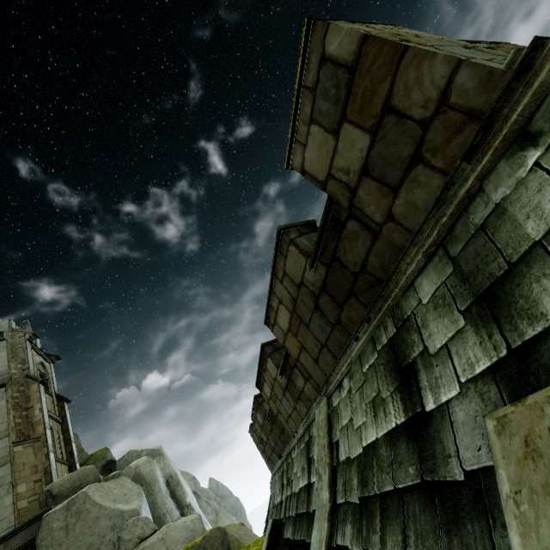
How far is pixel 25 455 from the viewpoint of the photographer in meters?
17.4

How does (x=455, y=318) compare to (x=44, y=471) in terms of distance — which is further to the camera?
(x=44, y=471)

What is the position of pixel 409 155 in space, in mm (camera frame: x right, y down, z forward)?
(1050, -936, 2146)

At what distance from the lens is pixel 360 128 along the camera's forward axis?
2412mm

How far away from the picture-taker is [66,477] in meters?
16.8

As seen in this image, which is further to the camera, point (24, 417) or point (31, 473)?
point (24, 417)

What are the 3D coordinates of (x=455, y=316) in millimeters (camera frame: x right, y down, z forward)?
(1147, 266, 1752)

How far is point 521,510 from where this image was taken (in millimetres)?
1080

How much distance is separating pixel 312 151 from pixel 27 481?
24.6 meters

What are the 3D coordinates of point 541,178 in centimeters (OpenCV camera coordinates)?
(126, -46, 130)

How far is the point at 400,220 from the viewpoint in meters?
2.41

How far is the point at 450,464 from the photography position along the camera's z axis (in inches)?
62.6

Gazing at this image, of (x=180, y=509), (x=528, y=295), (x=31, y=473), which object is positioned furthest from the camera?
(x=180, y=509)

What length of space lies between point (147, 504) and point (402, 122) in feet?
79.3

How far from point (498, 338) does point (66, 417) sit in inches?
1213

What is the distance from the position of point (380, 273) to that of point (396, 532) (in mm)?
2070

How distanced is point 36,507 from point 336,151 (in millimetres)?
24553

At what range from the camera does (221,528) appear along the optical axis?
39.2 ft

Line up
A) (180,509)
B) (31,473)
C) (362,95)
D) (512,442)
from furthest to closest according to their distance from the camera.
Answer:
(180,509) → (31,473) → (362,95) → (512,442)

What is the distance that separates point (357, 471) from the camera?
9.54 feet

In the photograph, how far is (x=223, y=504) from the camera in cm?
6341

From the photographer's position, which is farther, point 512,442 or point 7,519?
point 7,519

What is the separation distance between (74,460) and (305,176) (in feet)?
93.3
